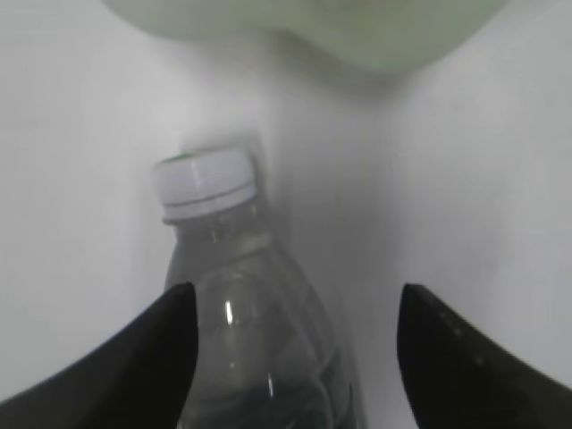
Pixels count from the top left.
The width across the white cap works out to 2 cm.
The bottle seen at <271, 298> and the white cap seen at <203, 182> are 5 cm apart.
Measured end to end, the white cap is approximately 4 cm.
